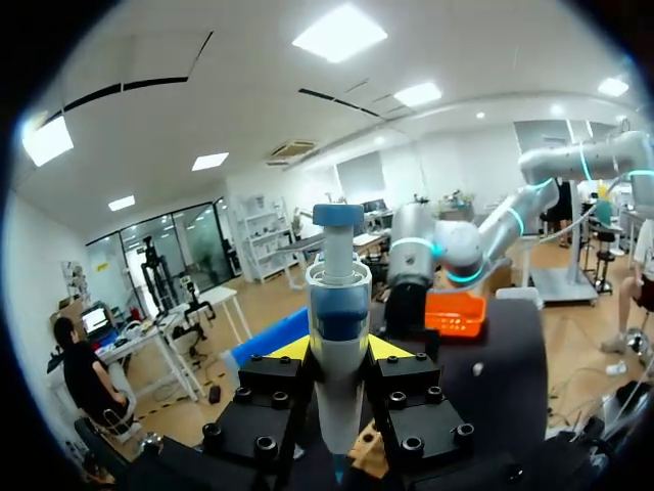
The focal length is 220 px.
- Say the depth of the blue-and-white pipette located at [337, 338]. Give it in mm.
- approx. 95 mm
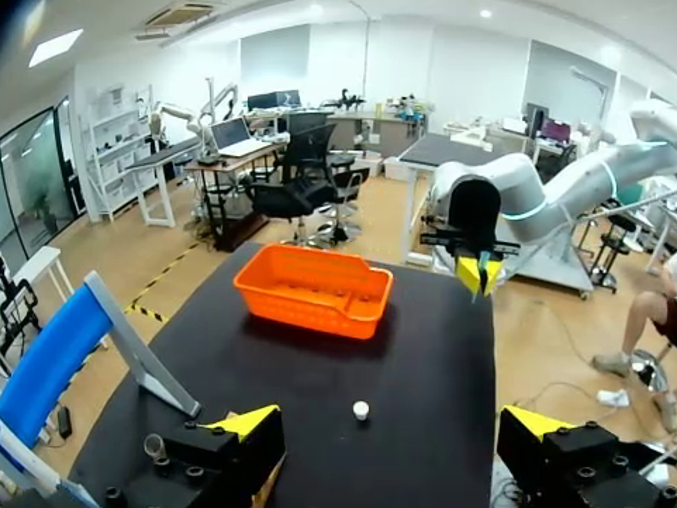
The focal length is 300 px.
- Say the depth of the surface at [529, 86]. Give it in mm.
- approx. 3542 mm
